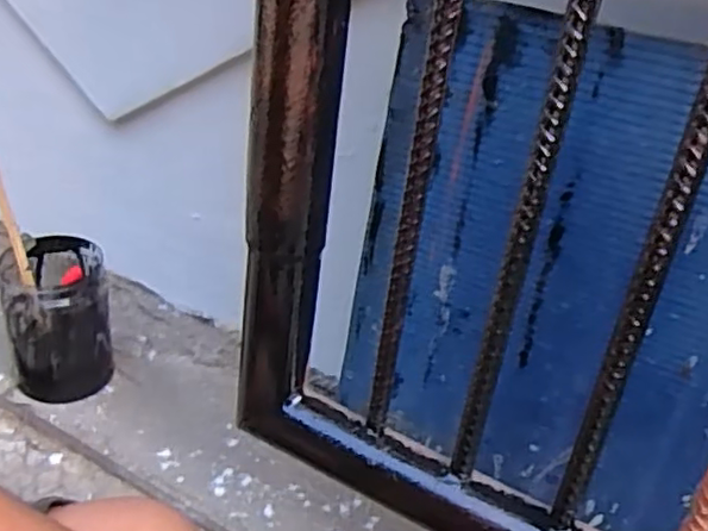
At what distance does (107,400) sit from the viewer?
26.89 inches

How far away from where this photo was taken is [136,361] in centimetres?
73.5

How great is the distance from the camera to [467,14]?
437 millimetres

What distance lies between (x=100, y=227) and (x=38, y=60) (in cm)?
18.0

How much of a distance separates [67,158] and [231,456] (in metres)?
0.367

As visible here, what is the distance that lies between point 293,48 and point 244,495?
0.387 metres

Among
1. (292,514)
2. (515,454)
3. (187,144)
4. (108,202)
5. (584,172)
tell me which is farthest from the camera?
(108,202)

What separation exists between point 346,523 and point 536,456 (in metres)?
0.166

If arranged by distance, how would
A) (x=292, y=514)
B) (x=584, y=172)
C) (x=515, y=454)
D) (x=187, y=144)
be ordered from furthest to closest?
1. (x=187, y=144)
2. (x=292, y=514)
3. (x=515, y=454)
4. (x=584, y=172)

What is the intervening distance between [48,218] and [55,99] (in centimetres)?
14.0

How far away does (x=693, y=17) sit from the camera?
0.443 metres

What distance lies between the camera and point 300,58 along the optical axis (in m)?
0.364

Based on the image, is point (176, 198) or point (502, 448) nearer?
point (502, 448)

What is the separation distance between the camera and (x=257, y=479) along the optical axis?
61.8 centimetres

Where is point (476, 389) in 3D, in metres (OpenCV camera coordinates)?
(0.068, 0.069, 0.401)

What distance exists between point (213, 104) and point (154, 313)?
10.01 inches

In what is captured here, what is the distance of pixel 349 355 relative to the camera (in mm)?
570

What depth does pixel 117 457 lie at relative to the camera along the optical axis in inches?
24.47

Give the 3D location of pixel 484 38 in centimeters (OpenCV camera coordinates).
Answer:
(7.9, -13.7, 43.8)

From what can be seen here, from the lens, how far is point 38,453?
610 millimetres

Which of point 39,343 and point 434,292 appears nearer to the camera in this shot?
point 434,292

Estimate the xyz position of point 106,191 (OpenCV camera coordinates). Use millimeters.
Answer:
(-257, -77, 751)

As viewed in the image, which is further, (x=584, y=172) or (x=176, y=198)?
(x=176, y=198)
